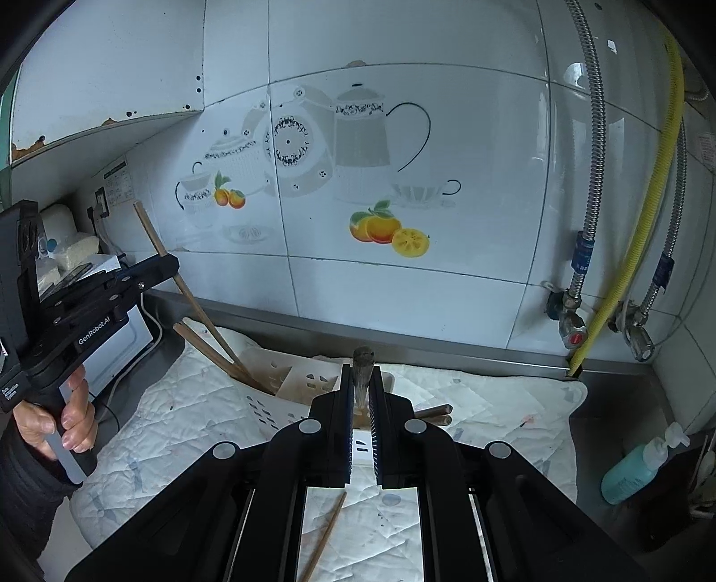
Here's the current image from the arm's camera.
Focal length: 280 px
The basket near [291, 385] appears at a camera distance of 32.9 cm.
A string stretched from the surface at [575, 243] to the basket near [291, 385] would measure 39.7 cm.
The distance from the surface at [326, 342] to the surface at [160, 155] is 46.4 cm.
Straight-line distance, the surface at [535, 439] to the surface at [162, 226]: 78.9 cm.
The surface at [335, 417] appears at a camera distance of 8.9 cm.
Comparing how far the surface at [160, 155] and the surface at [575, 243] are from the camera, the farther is the surface at [160, 155].
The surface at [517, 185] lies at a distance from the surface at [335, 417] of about 29.5 cm.
